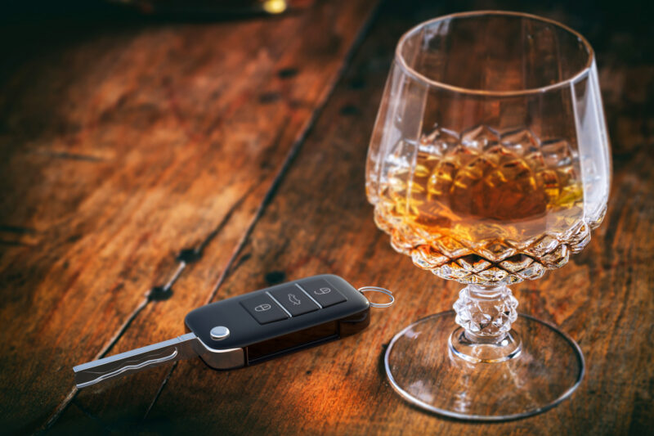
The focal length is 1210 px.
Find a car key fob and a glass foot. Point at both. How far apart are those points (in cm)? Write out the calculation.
Car key fob: pixel (252, 328), depth ≈ 40.1 cm
Glass foot: pixel (484, 368), depth ≈ 40.3 cm
Gap across the image ≈ 7.8 cm
Depth gap = 40.3 - 40.1 = 0.2 cm
Distance = sqrt(gap across the image^2 + depth gap^2) = sqrt(7.8^2 + 0.2^2) = 7.8 cm
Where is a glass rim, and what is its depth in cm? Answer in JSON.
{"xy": [493, 92], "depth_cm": 35.5}
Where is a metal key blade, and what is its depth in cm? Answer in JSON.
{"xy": [136, 359], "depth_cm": 39.6}
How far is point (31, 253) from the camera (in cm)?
47.7
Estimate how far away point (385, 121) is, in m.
0.400
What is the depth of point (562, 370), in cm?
40.0
